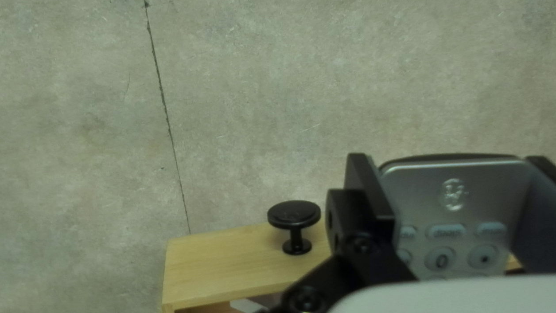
The camera is separated from the silver remote control at pixel column 453, row 196 by 16.0 cm.
The black knob at pixel column 294, row 226 is at a depth of 26.0 cm.
For the spot at pixel column 445, row 261 versus the spot at pixel column 103, row 64, the deeper object is the spot at pixel column 103, row 64.
The scene depth at the spot at pixel column 413, row 91 is 39.1 cm.
